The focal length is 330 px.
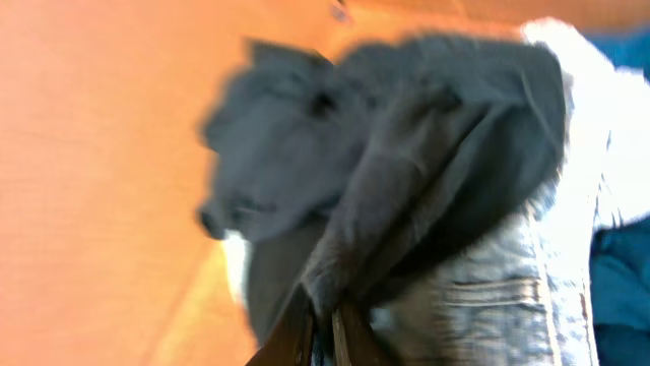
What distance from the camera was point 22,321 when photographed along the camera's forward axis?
0.345 metres

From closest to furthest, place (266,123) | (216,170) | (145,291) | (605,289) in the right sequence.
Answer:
(605,289) < (266,123) < (216,170) < (145,291)

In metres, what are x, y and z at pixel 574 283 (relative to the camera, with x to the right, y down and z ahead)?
(0.133, 0.054, 0.172)

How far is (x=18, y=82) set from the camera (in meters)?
0.268

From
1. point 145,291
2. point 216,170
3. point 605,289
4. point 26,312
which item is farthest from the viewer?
point 145,291

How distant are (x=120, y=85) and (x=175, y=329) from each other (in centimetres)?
33.2

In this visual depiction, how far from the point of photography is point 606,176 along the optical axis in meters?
0.177

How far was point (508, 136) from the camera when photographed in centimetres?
18.9

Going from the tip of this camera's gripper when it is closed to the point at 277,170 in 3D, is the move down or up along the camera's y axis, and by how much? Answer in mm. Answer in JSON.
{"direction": "up", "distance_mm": 43}

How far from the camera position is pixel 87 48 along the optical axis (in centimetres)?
28.5

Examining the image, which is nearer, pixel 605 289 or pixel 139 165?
pixel 605 289

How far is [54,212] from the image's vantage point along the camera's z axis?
32.1cm

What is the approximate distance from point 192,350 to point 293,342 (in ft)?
1.447

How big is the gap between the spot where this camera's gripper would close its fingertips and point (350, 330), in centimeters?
3.2

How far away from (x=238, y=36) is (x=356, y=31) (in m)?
0.140

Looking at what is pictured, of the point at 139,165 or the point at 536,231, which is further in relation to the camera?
the point at 139,165

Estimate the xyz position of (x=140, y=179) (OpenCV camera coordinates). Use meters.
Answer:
(-0.199, -0.002, 0.359)

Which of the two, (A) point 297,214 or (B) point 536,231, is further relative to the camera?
(A) point 297,214

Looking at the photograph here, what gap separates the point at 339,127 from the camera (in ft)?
0.777

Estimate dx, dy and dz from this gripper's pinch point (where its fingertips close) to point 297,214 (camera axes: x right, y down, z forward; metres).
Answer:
(-0.018, -0.011, 0.144)

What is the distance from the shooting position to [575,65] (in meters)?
0.197

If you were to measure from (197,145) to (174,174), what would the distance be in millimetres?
42

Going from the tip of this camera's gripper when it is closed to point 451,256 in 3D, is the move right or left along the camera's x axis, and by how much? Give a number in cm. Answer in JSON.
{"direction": "right", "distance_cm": 7.8}

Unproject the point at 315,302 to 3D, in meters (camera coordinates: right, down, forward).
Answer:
(-0.002, 0.029, 0.078)

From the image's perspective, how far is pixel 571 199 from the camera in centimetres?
18.1

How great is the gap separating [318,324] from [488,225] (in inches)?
6.12

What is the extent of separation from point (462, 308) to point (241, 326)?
0.278 metres
